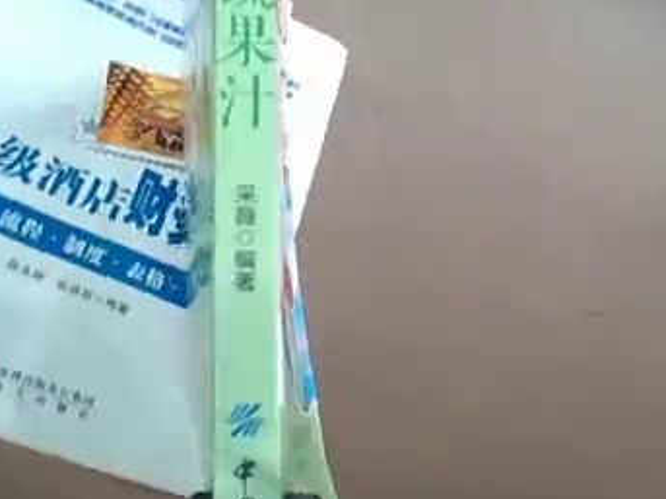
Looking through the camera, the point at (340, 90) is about 45.7 cm away.
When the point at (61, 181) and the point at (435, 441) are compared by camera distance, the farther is the point at (435, 441).
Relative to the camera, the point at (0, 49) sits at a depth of 33.2 cm.
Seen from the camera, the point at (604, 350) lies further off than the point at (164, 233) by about 15.3 cm.
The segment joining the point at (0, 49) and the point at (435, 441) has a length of 28.8 cm.
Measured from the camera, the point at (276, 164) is 14.8 cm away.
